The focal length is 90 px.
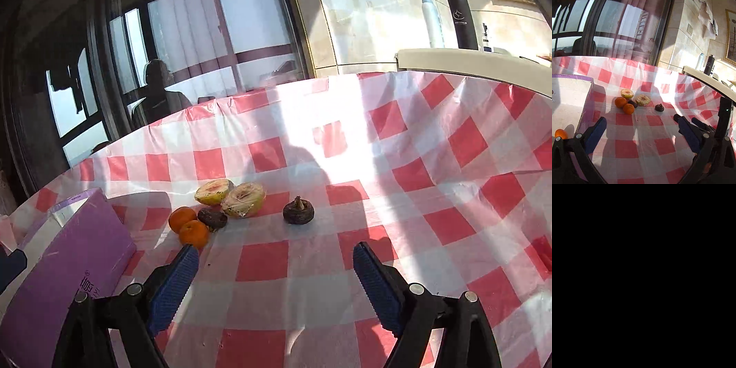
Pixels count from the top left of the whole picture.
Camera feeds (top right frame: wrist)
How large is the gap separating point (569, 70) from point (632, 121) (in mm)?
360

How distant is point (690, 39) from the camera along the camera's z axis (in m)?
0.589

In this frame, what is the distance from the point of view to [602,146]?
0.552ft

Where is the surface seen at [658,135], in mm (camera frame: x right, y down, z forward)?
(47, 138, 251)

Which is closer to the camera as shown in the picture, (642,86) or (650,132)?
(650,132)

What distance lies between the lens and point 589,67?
1.052 ft

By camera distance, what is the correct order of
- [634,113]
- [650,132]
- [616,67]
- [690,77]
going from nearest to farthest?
[650,132], [634,113], [616,67], [690,77]

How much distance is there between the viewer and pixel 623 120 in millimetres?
276

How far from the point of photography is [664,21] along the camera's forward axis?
51.8 cm

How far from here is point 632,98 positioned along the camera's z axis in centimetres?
40.6

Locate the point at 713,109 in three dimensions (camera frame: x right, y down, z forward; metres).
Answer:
(0.364, 0.092, 0.346)

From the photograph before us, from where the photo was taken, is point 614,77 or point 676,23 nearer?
point 614,77

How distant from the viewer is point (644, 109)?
358 millimetres

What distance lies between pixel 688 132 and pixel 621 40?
68.8 cm

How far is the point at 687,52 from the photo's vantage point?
2.124 ft

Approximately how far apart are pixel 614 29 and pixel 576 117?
0.549m

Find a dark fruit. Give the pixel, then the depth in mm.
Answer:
(633, 103), 328 mm

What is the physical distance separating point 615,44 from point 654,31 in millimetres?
314

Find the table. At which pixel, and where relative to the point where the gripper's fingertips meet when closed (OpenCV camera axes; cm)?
[657, 147], offset (4.1, 11.9, 7.8)
